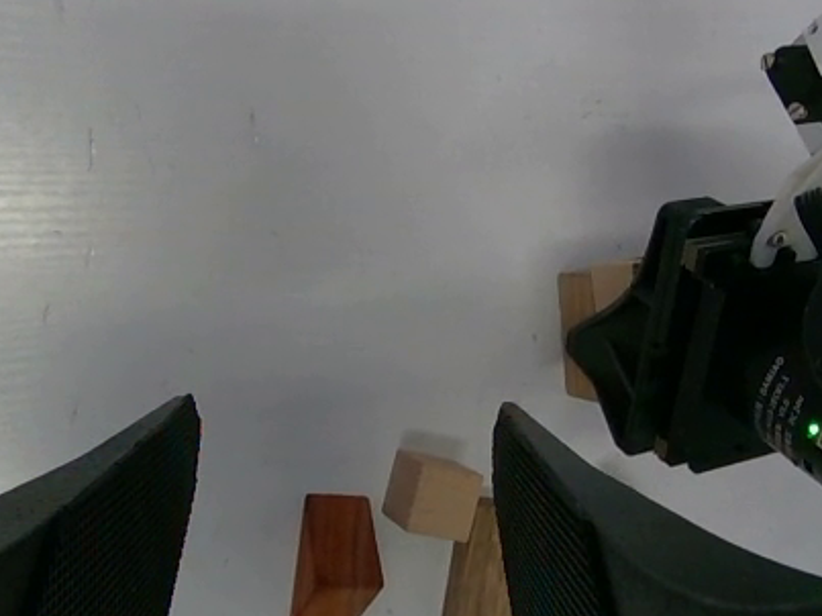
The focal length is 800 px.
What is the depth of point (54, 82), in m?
0.303
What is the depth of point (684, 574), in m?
0.071
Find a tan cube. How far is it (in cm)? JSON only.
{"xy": [431, 496], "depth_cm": 33.3}
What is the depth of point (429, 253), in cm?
36.0
